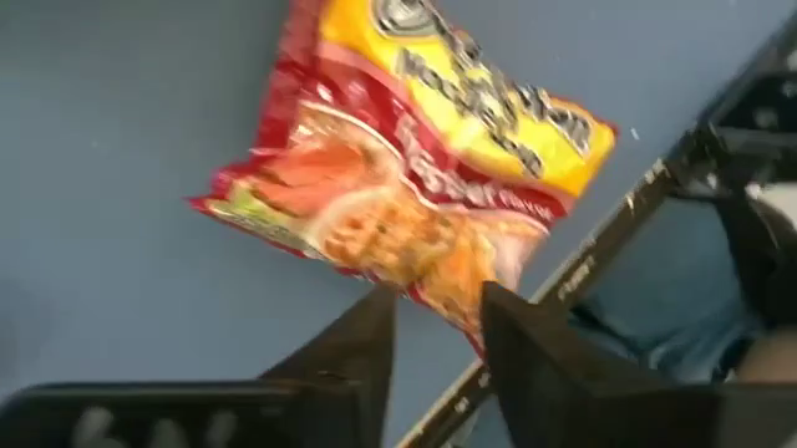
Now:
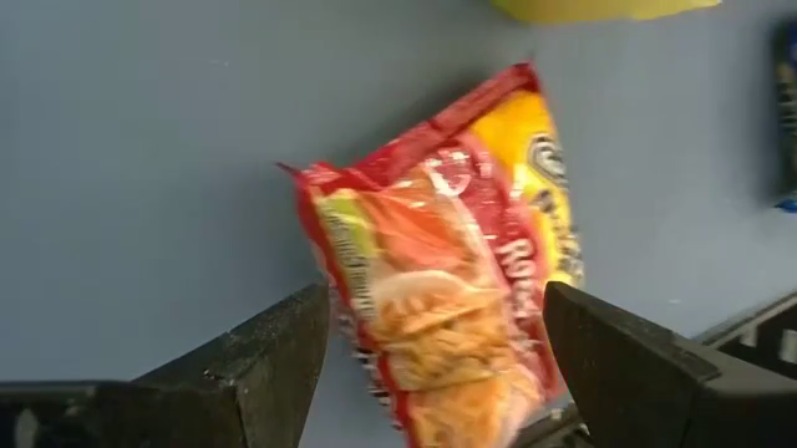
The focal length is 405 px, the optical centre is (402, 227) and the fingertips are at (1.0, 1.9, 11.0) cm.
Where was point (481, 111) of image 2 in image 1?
[314, 17]
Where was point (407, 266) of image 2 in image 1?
[316, 209]
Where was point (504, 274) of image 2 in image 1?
[405, 155]
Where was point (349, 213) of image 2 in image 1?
[246, 203]
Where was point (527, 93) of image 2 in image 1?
out of view
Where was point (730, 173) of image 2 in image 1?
out of view
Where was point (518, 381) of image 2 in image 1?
[498, 229]
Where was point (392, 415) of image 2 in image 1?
[417, 303]
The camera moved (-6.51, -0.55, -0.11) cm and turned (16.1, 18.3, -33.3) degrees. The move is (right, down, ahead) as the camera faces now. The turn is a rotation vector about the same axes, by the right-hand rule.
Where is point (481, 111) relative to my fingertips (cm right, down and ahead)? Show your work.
In image 1: (314, 17)
Lens distortion: small
Without the rotation = (314, 17) rotated by (-16.1, -18.3, 33.3) degrees = (290, 83)
Parallax in x = 290 - 481 = -191 px
Pixels from centre = 290 - 402 = -112 px
Depth = (focal length * move right - pixels from centre * move ahead) / parallax = (405 * (-6.51) - (-112) * (-0.11)) / (-191) = (-2636.55 - 12.32) / (-191) = -2648.87 / (-191) = 13.9 cm
Right of the camera = (x - centre x) * depth / focal length = (481 - 402) * 13.9 / 405 = 2.7 cm
Down from the camera = (y - centre y) * depth / focal length = (111 - 227) * 13.9 / 405 = -4.0 cm
From the fingertips = (right, down, depth) - fingertips = (2.7, -4.0, 13.9) - (1.0, 1.9, 11.0) = (1.7, -5.9, 2.9) cm
If I closed now, would that point be between the fingertips? no
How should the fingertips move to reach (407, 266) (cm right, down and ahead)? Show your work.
In image 1: (316, 209)
Lens distortion: small
Without the rotation = (316, 209) rotated by (-16.1, -18.3, 33.3) degrees = (165, 232)
Parallax in x = 165 - 407 = -242 px
Pixels from centre = 165 - 402 = -237 px
Depth = (focal length * move right - pixels from centre * move ahead) / parallax = (405 * (-6.51) - (-237) * (-0.11)) / (-242) = (-2636.55 - 26.07) / (-242) = -2662.62 / (-242) = 11.0 cm
Right of the camera = (x - centre x) * depth / focal length = (407 - 402) * 11.0 / 405 = 0.1 cm
Down from the camera = (y - centre y) * depth / focal length = (266 - 227) * 11.0 / 405 = 1.1 cm
From the fingertips = (right, down, depth) - fingertips = (0.1, 1.1, 11.0) - (1.0, 1.9, 11.0) = (-0.9, -0.8, 0.0) cm
If I closed now, would that point be between the fingertips? yes
